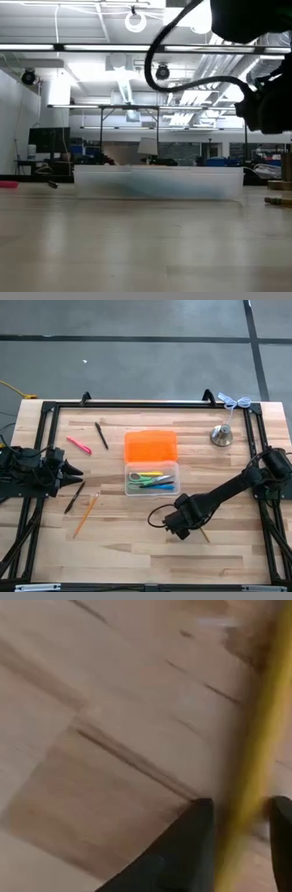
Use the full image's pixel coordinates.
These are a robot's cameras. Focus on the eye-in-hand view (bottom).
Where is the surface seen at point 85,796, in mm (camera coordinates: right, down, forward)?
(-16, 14, 107)

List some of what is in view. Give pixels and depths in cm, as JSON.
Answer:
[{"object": "yellow pencil", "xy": [272, 700], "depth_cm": 9.3}]

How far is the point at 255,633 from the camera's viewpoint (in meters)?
0.089

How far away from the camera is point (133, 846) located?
11.4 cm

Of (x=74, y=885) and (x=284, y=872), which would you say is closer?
(x=284, y=872)

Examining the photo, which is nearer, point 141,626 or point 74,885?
point 141,626

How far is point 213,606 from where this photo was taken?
0.087 m

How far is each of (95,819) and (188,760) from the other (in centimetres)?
3.2

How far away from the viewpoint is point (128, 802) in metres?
0.108

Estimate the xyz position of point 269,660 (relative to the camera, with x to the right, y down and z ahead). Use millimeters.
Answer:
(31, -21, 92)

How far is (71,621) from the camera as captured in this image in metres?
0.090

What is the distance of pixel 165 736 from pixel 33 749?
0.034 m

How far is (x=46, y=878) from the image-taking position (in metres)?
0.119

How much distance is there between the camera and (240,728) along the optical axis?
0.324ft

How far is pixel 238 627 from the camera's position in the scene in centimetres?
8.9
